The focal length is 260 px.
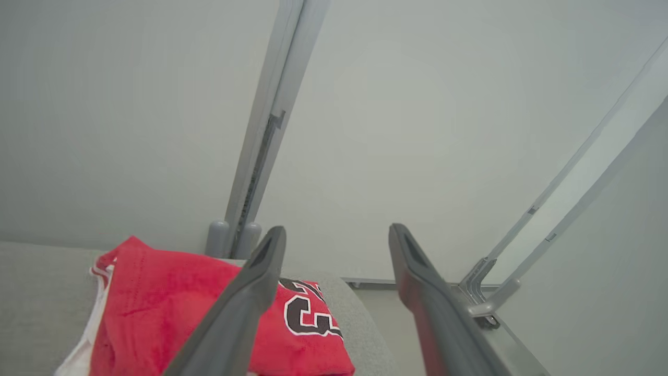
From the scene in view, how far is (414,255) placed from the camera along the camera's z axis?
89mm

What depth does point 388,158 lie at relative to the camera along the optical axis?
1.956 feet

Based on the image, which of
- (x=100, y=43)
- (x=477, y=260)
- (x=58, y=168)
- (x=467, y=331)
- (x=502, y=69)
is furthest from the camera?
(x=477, y=260)

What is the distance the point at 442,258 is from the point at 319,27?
77.8cm

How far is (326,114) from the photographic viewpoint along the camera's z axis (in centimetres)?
50.2

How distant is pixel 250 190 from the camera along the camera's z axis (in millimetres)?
559

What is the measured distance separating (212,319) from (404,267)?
5.7cm

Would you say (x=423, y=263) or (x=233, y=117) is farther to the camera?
(x=233, y=117)

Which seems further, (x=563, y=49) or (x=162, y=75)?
(x=563, y=49)

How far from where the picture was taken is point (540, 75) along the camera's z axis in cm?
56.8

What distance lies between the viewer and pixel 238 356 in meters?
0.06

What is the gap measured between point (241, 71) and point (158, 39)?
0.394 ft

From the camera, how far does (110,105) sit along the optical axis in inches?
15.73

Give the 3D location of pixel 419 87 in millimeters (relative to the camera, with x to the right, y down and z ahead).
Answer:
(171, -245, 516)

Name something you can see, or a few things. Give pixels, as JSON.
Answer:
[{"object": "folded red garment", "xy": [157, 302]}]

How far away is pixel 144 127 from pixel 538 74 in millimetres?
814

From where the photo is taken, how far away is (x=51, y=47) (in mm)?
337

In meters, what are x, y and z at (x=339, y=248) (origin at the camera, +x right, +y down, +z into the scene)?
(0.014, 0.110, 0.726)
